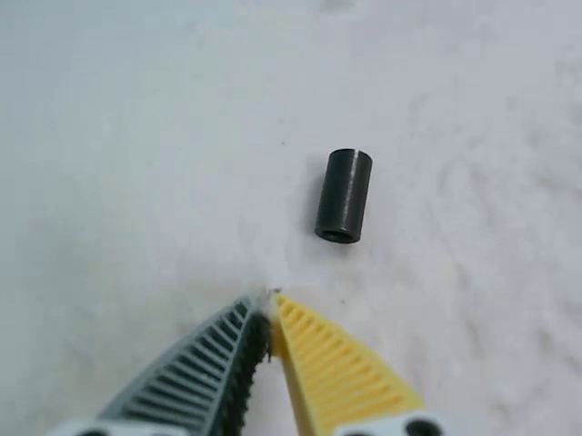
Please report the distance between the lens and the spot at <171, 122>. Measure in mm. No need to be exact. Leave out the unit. 196
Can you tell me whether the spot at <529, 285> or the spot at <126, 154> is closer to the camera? spot at <529, 285>
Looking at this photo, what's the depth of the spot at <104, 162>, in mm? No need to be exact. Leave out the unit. 191
